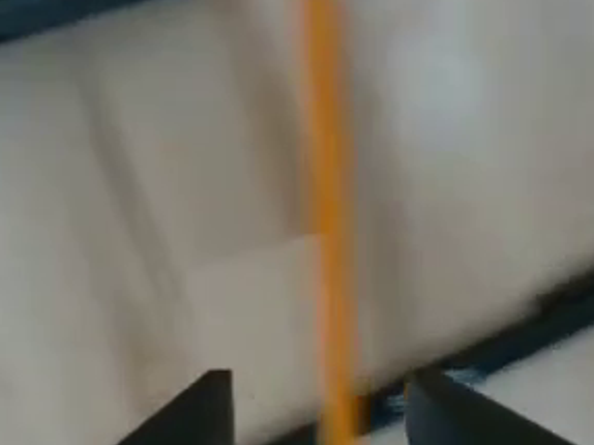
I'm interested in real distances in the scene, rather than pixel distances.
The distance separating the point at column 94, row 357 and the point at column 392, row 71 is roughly 11 centimeters.
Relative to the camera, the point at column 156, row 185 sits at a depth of 17 centimeters.
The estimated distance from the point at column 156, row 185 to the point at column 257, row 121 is 3 centimeters.
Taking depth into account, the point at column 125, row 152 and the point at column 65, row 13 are 4 centimeters apart.
